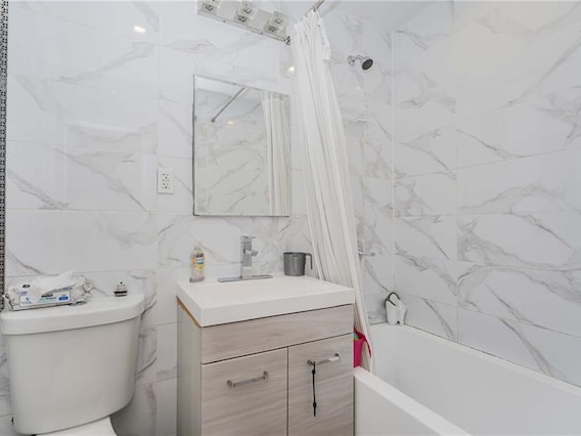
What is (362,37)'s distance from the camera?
6.52 ft

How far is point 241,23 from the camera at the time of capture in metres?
1.55

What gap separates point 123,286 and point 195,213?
17.6 inches

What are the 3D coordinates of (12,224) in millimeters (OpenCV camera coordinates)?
(-1080, 26, 1117)

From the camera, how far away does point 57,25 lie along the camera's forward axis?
120 centimetres

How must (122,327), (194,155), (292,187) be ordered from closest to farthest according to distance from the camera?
1. (122,327)
2. (194,155)
3. (292,187)

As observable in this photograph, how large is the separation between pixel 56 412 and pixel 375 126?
2.15 meters

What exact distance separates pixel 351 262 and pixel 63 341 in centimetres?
113

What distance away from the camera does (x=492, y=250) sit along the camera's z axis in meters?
1.53

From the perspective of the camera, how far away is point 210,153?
58.0 inches

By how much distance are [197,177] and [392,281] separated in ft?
4.80

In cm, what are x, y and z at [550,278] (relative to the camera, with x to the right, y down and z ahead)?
(113, 26, 132)

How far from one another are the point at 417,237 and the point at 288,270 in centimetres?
89

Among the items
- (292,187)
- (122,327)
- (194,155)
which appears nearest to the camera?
(122,327)

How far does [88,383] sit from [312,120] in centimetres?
138

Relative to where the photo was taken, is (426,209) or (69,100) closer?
(69,100)

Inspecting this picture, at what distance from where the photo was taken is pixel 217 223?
4.92 ft

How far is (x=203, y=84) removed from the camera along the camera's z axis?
146cm

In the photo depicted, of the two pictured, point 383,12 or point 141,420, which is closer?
point 141,420

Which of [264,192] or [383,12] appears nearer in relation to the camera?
[264,192]

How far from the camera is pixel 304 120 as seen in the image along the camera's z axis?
139cm

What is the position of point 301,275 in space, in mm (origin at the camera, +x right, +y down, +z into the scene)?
(56, 314, 1613)

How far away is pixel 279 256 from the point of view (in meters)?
1.67
